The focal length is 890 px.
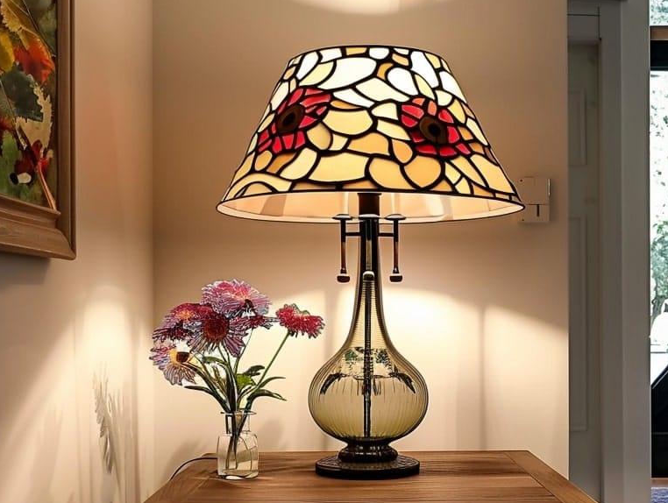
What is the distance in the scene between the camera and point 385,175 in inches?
51.2

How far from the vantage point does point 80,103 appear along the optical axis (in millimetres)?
1501

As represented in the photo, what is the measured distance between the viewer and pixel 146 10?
191 centimetres

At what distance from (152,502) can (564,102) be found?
119 cm

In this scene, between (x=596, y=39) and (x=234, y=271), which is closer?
(x=234, y=271)

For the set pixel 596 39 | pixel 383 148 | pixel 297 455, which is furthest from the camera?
pixel 596 39

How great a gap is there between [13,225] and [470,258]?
101 cm

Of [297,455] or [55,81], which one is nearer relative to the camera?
[55,81]

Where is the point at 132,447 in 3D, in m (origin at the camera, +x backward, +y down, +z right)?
(-1.78, 0.39, -0.40)

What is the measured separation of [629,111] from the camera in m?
3.30

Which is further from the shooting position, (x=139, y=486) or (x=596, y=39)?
(x=596, y=39)

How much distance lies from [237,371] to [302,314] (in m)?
0.24

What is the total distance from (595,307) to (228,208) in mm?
2019

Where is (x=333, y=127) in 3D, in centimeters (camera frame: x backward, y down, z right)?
(-135, -19, 0)

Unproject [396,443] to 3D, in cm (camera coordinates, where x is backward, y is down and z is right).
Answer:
(-190, 42, 14)

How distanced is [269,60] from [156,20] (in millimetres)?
253

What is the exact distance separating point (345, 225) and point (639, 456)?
198 cm

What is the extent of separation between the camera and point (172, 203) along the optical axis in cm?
193

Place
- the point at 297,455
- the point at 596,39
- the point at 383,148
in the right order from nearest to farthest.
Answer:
the point at 383,148, the point at 297,455, the point at 596,39

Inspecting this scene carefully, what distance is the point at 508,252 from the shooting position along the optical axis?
189 cm

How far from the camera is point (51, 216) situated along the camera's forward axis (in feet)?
4.31

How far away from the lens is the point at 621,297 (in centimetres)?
320

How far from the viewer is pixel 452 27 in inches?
75.6
